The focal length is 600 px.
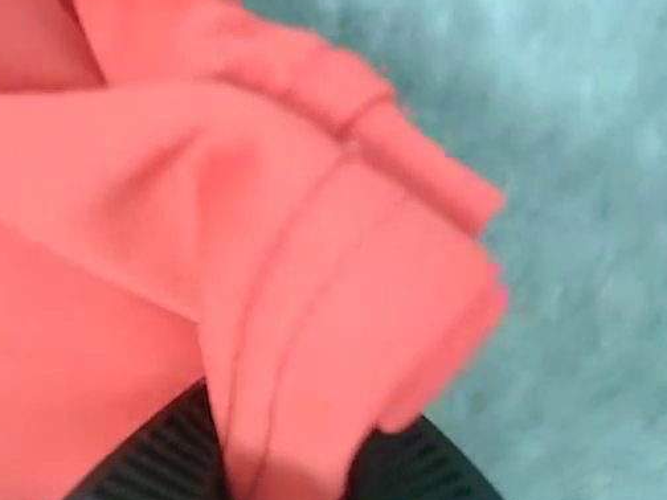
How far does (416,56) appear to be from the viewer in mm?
123

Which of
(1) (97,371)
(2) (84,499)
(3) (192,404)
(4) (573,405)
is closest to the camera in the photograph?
(2) (84,499)

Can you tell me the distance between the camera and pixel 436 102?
0.417 feet

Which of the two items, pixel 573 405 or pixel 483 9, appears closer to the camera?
pixel 483 9

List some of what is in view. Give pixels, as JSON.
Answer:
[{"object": "red shirt", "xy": [94, 238]}]

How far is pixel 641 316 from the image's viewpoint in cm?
15.2

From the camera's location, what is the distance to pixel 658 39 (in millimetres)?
127

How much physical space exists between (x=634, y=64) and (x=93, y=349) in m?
0.13

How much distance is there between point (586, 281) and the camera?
14.7 cm

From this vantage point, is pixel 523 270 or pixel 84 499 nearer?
pixel 84 499

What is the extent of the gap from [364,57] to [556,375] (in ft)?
0.31

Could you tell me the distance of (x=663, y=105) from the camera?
13.2 centimetres

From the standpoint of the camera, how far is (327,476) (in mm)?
98

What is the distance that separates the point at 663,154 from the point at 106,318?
5.11 inches

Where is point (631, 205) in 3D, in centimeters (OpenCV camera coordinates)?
(7.0, -1.0, 14.0)

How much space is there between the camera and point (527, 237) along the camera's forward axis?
141mm

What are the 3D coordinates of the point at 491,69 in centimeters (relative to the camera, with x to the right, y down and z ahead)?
(3.3, -3.8, 12.6)

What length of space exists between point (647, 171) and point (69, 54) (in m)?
0.12
